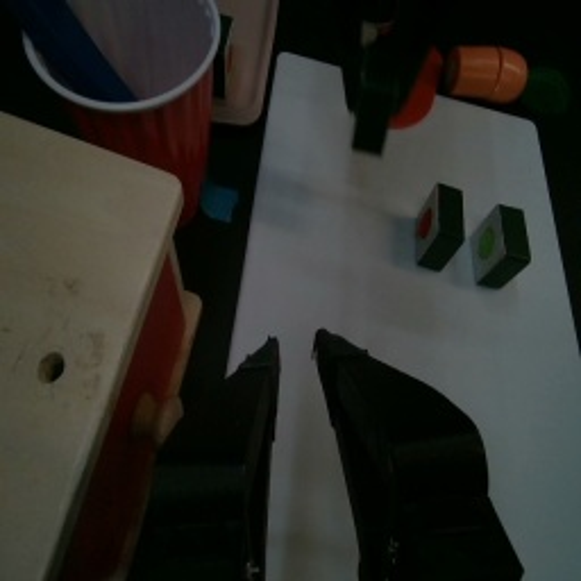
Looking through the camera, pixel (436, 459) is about 71mm away.
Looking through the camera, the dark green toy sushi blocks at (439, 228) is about 245mm away.
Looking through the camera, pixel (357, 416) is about 94mm away.
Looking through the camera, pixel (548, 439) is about 242mm away.
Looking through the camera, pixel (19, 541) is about 104mm away.
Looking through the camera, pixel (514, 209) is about 258mm away.
